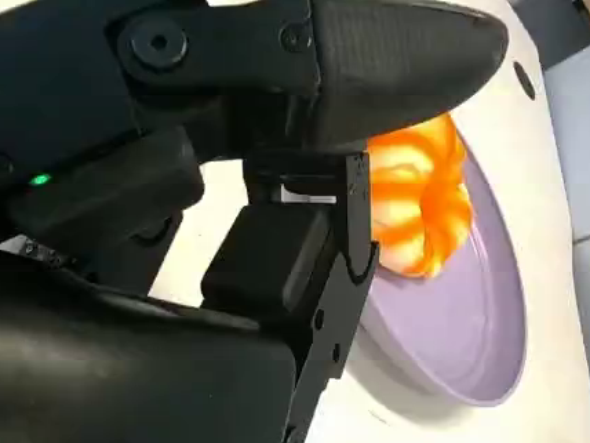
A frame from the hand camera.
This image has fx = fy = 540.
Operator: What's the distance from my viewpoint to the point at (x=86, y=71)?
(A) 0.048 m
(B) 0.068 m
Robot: B
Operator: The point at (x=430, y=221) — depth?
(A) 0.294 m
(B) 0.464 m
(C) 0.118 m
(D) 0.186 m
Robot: A
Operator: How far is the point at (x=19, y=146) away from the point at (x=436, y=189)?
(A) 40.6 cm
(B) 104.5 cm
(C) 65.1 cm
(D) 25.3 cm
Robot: D
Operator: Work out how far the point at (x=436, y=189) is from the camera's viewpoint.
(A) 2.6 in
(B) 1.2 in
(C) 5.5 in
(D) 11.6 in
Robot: D
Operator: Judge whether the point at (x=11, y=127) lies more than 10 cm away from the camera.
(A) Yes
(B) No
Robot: B
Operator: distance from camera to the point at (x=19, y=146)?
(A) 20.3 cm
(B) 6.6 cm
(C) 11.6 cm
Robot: B
